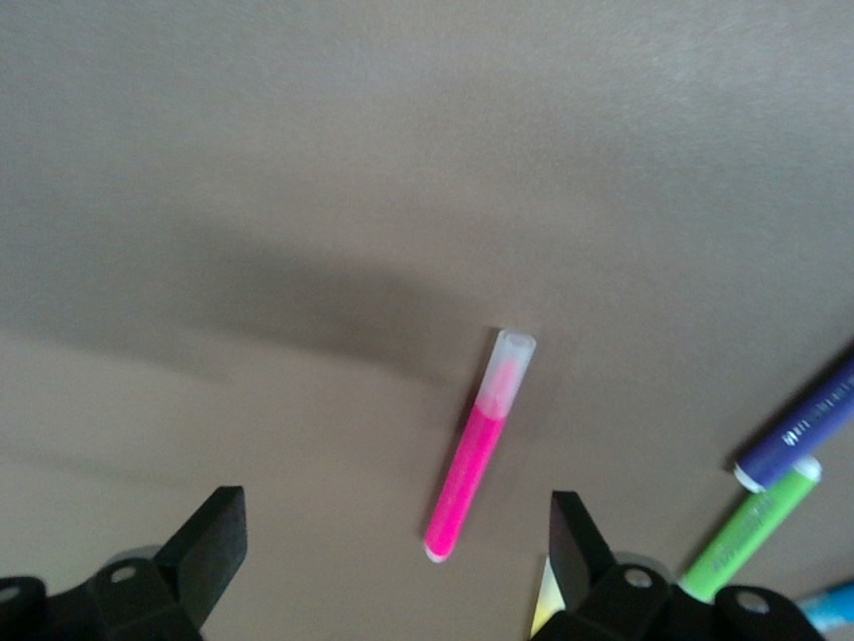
In which direction, rightward or leftward from the camera, would a sideways sweep of the blue marker at (825, 410) bring it into contact with the pink marker at (514, 347)?
Answer:
leftward
Would shifting the pink marker at (514, 347) to the right, in the camera's view, reduce its clearance from the blue marker at (825, 410)?
Answer:
yes
